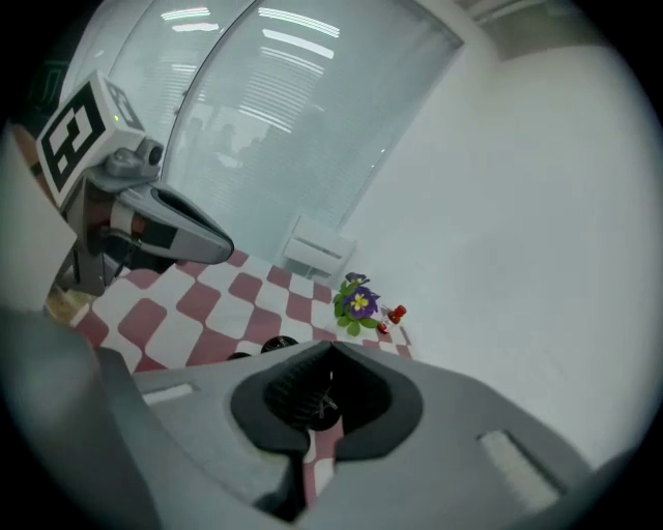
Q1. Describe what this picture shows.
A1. A wide-angle view past a gray gripper shows a table with a red and white checked cloth, a purple flower, another gripper device bearing a black and white marker, and a glass partition beside a white wall.

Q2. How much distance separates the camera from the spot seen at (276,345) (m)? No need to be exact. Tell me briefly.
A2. Estimated at 0.23 m.

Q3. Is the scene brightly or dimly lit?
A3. Brightly lit

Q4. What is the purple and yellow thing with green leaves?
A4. It is a flower, or a decoration made to look like one.

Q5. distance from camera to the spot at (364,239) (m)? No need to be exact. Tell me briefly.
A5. About 0.90 m.

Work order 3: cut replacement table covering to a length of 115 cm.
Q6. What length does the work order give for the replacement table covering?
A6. 115 cm

